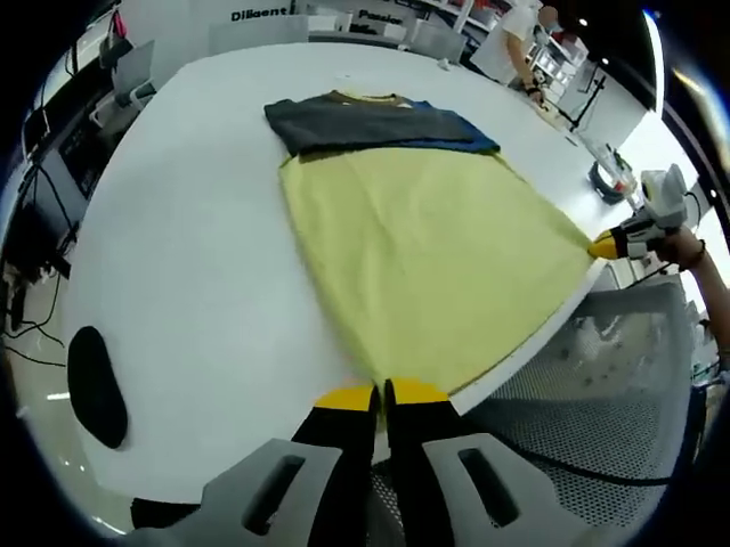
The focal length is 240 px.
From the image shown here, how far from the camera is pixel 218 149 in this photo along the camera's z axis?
0.222 meters

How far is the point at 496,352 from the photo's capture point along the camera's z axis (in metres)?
0.169

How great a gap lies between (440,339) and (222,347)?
153 mm

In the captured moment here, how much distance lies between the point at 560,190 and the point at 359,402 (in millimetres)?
558

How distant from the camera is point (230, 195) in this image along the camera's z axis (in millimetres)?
195

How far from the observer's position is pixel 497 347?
0.559ft

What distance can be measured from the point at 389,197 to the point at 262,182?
0.413 ft

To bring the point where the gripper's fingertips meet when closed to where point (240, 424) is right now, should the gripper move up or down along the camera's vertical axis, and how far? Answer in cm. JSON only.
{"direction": "down", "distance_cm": 4.8}

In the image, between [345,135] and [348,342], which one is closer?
[348,342]

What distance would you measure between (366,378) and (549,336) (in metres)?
0.200

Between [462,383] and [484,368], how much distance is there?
0.024m

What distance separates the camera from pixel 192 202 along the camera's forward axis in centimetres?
18.2

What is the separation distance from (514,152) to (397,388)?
51.5 centimetres

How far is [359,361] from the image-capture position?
0.154 meters

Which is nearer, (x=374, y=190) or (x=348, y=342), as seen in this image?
(x=348, y=342)

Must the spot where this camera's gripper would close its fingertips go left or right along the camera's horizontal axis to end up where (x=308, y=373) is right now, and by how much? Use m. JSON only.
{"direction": "left", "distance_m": 0.038}

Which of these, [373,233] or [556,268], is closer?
[373,233]

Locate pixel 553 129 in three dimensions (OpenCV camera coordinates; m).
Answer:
(0.951, -0.748, 0.811)

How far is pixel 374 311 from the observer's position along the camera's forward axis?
163 mm

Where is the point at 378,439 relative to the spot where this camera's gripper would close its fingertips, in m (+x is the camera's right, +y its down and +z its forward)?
(0.008, 0.059, 0.008)

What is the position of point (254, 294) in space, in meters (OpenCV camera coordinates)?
(-0.083, 0.015, 0.160)

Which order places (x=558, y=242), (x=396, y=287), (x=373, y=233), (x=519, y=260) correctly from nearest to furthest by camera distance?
1. (x=396, y=287)
2. (x=373, y=233)
3. (x=519, y=260)
4. (x=558, y=242)

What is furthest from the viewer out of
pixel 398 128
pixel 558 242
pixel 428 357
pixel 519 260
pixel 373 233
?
pixel 398 128

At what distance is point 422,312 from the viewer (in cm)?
17.0

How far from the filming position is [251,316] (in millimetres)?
153

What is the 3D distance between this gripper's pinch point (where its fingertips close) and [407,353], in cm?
4.0

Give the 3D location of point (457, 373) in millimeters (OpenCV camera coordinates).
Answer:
(62, 71, 154)
